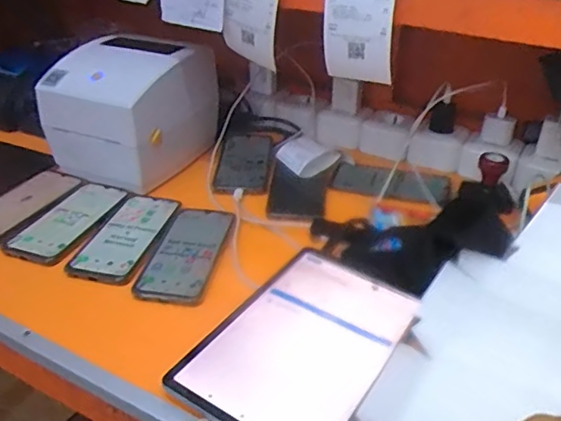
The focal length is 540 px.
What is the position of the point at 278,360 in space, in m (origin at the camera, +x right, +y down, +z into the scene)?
(-0.001, 0.141, 0.507)

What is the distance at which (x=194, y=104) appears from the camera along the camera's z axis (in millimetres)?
820

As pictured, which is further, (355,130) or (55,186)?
(355,130)

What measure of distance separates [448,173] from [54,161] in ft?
1.917

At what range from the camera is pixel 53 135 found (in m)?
0.774

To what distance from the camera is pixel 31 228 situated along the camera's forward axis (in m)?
0.665

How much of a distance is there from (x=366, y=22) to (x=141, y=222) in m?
0.363

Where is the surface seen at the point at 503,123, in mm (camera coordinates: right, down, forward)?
(326, -127, 794)

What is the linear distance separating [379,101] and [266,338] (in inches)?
19.66

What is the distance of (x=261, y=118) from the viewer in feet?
3.016

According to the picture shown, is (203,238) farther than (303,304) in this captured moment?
Yes

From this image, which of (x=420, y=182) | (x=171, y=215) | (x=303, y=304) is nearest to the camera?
(x=303, y=304)

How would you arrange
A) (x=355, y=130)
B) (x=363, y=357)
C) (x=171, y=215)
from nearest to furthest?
(x=363, y=357) → (x=171, y=215) → (x=355, y=130)

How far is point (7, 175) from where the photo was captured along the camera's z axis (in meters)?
0.963

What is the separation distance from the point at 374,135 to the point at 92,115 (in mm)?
429

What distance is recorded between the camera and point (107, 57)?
756mm

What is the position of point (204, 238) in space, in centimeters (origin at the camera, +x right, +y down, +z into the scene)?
(-9.2, 3.4, 65.7)

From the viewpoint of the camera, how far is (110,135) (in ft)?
2.481

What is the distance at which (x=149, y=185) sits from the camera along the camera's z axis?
2.501ft

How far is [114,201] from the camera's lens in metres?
0.737

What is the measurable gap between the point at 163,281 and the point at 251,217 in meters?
0.163

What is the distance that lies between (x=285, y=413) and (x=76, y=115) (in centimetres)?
49.7

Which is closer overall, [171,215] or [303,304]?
[303,304]
